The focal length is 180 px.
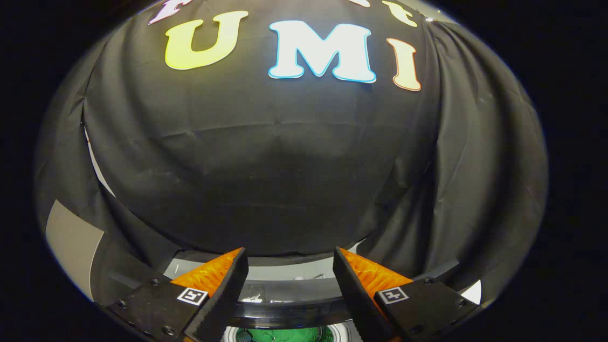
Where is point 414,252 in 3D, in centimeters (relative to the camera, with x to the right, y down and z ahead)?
(58.4, 46.2, 68.8)

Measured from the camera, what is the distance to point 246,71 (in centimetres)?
46.4

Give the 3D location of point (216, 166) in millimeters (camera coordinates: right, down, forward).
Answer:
(-325, -25, 606)

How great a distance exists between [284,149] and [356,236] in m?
0.77

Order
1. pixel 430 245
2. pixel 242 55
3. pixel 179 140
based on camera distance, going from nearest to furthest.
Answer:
1. pixel 242 55
2. pixel 179 140
3. pixel 430 245

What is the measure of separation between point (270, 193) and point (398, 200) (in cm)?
68.7

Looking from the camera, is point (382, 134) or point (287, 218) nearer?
point (382, 134)

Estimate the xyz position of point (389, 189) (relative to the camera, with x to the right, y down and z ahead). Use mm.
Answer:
(449, 100, 844)

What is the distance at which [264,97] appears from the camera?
51.9cm

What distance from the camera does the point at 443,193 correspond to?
22.14 inches

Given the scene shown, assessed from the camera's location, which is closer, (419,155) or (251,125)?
(251,125)

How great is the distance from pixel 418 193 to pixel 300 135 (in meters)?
0.65

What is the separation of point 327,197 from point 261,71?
2.028ft

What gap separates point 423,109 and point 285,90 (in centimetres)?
59.4

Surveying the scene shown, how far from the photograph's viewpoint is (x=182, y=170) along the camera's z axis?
58.5 cm

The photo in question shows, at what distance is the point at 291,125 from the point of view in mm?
576

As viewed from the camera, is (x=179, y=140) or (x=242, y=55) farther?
(x=179, y=140)

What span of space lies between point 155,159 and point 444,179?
1.19m

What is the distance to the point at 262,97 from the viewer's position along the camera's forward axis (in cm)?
51.7

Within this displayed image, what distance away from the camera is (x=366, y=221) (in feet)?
3.07

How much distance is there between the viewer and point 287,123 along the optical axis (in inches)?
22.42

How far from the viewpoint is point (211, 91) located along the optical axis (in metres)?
0.47

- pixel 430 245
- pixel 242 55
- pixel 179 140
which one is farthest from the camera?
pixel 430 245
